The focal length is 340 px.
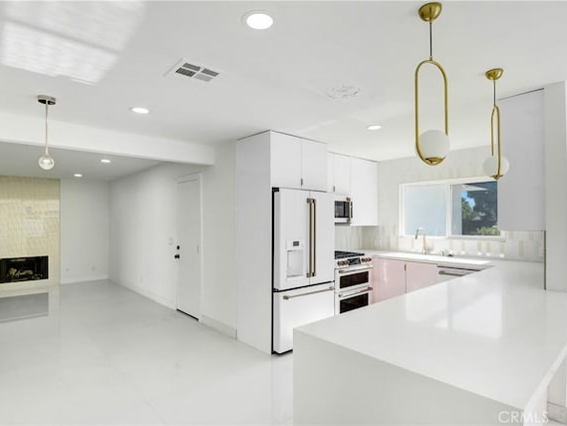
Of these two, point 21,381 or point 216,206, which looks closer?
point 21,381

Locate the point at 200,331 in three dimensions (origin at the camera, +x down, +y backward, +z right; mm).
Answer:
(1550, -4433, -1083)

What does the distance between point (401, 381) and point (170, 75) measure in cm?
217

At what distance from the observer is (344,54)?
2.00 m

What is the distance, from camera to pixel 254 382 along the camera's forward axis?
10.1ft

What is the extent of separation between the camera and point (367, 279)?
16.1 ft

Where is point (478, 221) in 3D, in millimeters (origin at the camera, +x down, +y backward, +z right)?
(126, -4832, 2735)

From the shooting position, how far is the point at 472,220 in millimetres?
4893

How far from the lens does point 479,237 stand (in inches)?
187

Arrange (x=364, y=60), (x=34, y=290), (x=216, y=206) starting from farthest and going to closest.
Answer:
(x=34, y=290)
(x=216, y=206)
(x=364, y=60)

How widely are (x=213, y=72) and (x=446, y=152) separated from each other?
4.95ft

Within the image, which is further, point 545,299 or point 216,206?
point 216,206

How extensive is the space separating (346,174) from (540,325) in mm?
3676

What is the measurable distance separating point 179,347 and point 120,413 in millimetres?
1308

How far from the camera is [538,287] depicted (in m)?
2.59

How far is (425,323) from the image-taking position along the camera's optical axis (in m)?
1.75

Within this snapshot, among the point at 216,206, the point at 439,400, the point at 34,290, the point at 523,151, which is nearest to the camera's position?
the point at 439,400

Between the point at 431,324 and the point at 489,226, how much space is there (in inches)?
144

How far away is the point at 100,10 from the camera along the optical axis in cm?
153

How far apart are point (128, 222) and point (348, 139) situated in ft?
17.3

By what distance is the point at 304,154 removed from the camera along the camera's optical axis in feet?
13.4

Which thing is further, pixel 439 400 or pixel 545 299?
pixel 545 299

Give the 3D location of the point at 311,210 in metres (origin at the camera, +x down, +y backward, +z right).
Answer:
(-0.03, -3.93, 0.32)
